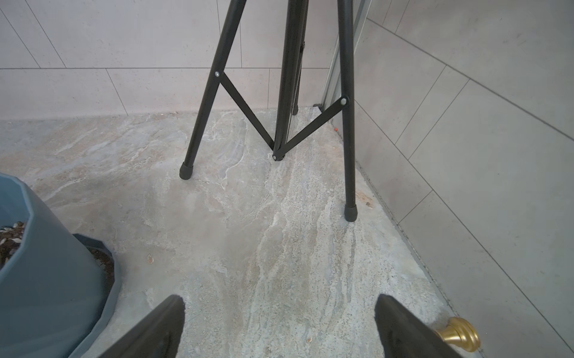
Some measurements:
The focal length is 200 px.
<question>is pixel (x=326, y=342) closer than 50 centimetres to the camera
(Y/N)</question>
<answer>Y.</answer>
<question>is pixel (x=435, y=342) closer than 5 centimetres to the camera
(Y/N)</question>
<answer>N.</answer>
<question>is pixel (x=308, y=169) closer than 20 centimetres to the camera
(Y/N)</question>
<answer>N.</answer>
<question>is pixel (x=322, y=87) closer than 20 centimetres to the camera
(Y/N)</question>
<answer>N.</answer>
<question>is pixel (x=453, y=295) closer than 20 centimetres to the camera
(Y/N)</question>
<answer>N.</answer>
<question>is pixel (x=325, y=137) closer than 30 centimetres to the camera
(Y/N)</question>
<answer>N.</answer>
